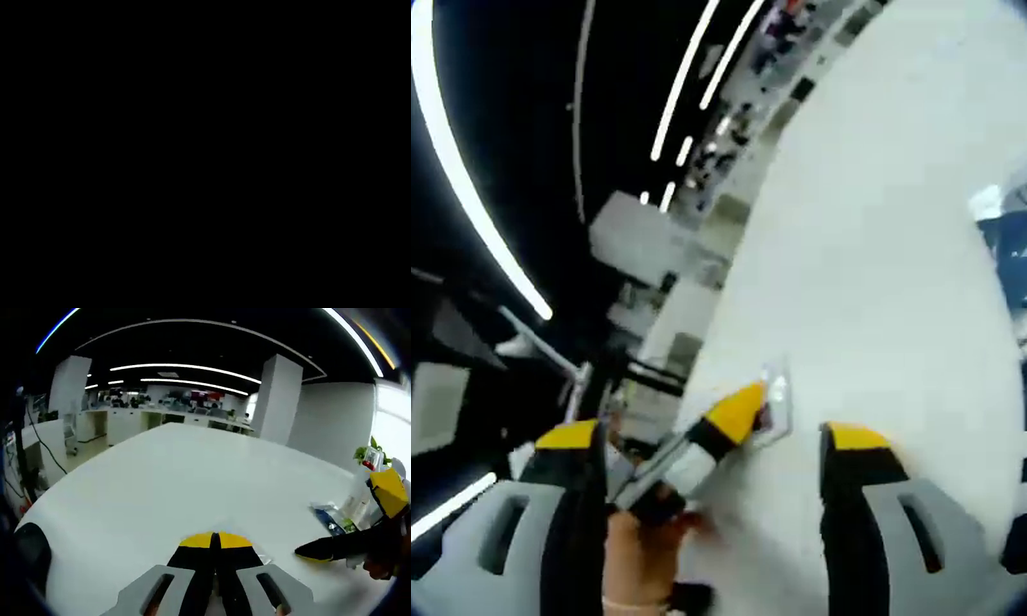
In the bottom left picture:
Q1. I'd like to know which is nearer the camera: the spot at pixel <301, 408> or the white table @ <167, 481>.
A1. the white table @ <167, 481>

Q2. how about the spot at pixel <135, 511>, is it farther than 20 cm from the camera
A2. No.

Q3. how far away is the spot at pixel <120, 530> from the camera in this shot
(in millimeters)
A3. It's about 95 mm away.

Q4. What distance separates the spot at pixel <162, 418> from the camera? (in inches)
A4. Its depth is about 92.0 in.

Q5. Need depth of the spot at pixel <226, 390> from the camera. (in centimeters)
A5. Estimated at 454.1 cm.

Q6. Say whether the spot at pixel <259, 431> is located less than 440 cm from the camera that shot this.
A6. Yes.

